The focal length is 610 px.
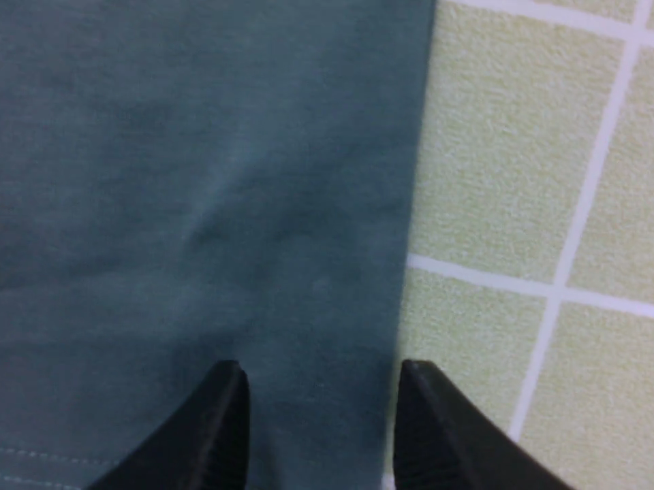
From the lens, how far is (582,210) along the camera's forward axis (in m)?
0.12

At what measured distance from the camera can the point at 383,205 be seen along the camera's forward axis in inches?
4.58

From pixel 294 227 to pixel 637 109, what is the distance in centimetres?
6.5

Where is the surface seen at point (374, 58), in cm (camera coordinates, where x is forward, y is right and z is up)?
(10.9, 0.8, 3.3)

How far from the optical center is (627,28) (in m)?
0.11

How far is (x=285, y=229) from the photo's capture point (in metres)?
0.12

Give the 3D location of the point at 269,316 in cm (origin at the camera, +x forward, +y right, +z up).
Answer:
(12.2, -1.1, -1.4)

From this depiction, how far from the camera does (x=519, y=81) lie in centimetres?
11.1

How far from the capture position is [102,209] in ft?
0.38

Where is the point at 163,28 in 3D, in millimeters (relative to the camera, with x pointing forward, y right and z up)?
(108, -29, 38)

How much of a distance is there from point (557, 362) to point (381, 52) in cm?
6.9

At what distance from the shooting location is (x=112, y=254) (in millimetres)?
119

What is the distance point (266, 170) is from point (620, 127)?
65 mm

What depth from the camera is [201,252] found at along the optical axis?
118 mm

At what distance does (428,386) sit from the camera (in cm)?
10.3

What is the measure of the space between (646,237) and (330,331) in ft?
0.20

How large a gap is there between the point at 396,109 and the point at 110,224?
0.06 metres
